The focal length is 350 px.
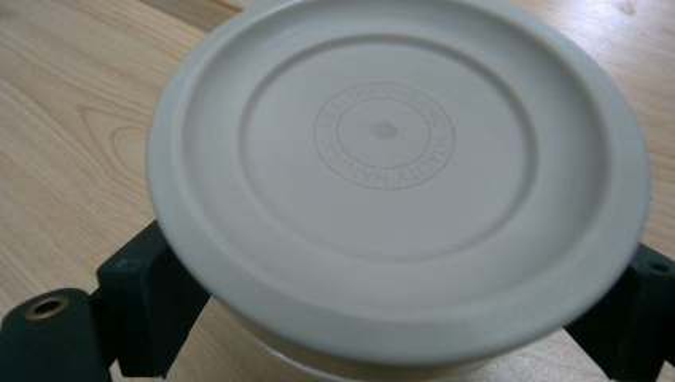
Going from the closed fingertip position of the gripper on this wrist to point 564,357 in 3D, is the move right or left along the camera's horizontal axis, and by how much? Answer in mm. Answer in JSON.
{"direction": "right", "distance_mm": 67}

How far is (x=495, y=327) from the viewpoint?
55mm

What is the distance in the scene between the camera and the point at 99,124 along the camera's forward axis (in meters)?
0.18

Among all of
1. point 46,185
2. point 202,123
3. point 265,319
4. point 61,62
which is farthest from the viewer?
point 61,62

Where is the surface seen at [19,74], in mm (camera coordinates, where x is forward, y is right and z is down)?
(200, -185, -68)

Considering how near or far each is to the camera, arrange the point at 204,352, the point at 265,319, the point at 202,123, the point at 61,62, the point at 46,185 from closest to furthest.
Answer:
the point at 265,319
the point at 202,123
the point at 204,352
the point at 46,185
the point at 61,62

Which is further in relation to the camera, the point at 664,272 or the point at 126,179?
the point at 126,179

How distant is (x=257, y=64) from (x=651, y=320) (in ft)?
0.33

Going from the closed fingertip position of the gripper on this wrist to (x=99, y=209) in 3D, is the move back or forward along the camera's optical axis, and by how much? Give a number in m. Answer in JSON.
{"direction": "forward", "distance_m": 0.038}

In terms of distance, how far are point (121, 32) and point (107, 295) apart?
0.711ft

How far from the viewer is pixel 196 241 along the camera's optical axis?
62mm

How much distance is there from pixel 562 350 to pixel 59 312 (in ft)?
0.46

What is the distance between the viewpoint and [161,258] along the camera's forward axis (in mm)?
70

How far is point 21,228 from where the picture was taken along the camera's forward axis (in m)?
0.15

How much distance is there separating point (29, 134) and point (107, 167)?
0.05m

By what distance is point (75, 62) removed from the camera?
20.5 cm

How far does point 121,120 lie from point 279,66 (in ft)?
0.44

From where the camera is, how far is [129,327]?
67 mm

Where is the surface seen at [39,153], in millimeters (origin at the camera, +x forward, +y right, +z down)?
(168, -146, -18)

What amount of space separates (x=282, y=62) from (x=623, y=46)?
215mm

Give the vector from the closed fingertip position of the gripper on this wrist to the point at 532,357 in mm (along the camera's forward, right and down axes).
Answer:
(2, 56, 49)

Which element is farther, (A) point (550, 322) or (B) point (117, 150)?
(B) point (117, 150)

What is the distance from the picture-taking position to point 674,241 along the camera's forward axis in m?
0.14

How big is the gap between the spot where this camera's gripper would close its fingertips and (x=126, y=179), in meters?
0.12

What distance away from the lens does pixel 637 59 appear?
0.19 m

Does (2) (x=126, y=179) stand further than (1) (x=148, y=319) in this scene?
Yes

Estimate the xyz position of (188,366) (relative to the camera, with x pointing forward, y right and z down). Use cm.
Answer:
(11.6, -5.0, 6.0)
